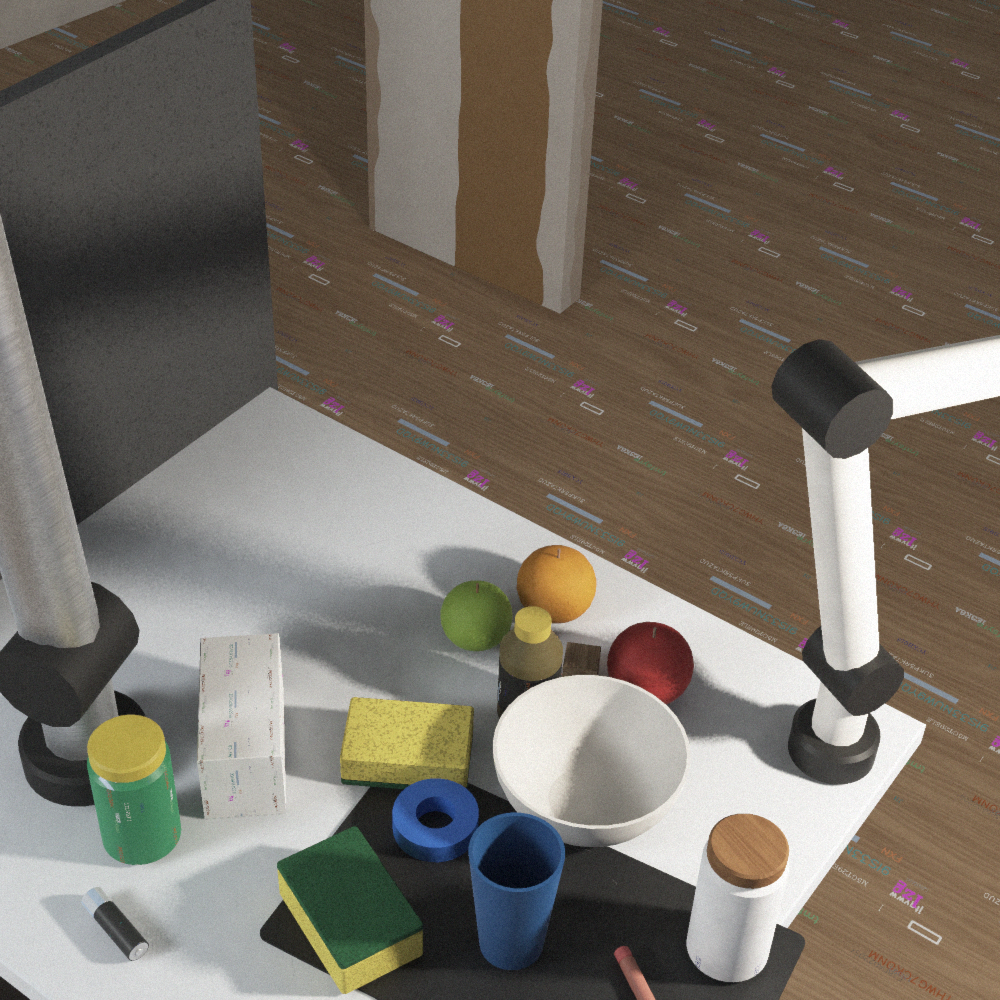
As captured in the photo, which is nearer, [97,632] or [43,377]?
[97,632]

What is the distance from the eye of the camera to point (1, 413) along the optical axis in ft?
3.75

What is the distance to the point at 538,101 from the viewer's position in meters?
2.90

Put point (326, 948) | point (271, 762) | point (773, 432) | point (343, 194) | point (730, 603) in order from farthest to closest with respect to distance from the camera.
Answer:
point (343, 194), point (773, 432), point (730, 603), point (271, 762), point (326, 948)

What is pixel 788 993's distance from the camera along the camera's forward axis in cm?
210.1

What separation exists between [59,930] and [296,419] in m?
0.63

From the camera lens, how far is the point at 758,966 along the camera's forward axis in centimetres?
126.8

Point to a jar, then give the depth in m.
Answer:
[738,897], 1.200 m

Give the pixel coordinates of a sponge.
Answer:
[405, 743]

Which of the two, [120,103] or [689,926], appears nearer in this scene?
[689,926]

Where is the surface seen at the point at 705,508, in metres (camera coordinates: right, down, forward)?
(0.334, 0.014, 2.765)

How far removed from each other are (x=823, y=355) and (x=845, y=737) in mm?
403

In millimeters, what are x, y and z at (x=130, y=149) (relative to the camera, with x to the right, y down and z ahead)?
(-320, -303, 1472)

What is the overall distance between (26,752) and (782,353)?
1.98m

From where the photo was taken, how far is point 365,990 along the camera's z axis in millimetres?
1262

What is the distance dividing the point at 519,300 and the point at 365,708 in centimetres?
185.1

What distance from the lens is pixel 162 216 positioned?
154.3 cm

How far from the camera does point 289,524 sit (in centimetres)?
163.9

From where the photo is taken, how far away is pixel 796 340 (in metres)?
3.12
